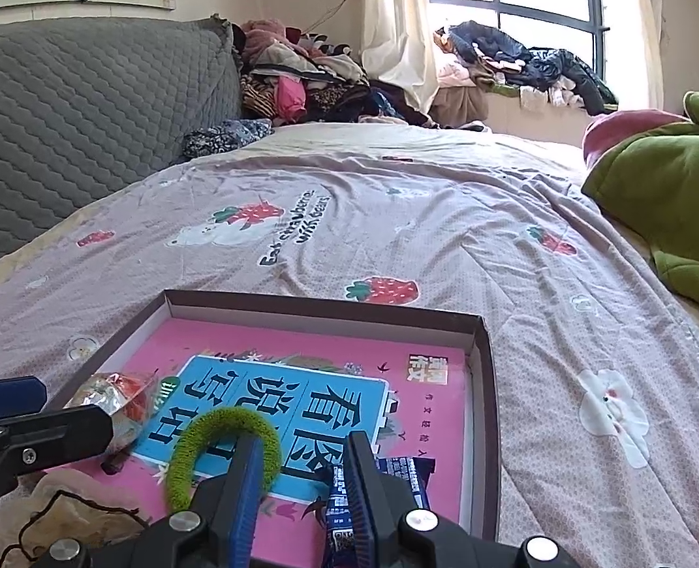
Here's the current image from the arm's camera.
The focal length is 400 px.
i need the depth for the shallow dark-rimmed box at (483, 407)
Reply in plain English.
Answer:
The shallow dark-rimmed box at (483, 407) lies at roughly 24.6 centimeters from the camera.
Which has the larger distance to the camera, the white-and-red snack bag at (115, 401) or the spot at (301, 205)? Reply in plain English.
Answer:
Out of the white-and-red snack bag at (115, 401) and the spot at (301, 205), the one further from the camera is the spot at (301, 205).
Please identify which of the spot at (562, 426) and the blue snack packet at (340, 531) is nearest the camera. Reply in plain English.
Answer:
Of the spot at (562, 426) and the blue snack packet at (340, 531), the camera is closer to the blue snack packet at (340, 531).
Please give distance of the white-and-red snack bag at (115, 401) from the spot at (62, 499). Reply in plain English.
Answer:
Measured point to point, the white-and-red snack bag at (115, 401) and the spot at (62, 499) are 8.3 centimeters apart.
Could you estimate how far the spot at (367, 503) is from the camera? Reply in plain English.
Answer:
The camera sees the spot at (367, 503) at a depth of 8.1 centimeters.
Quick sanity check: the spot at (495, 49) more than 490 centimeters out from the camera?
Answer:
No
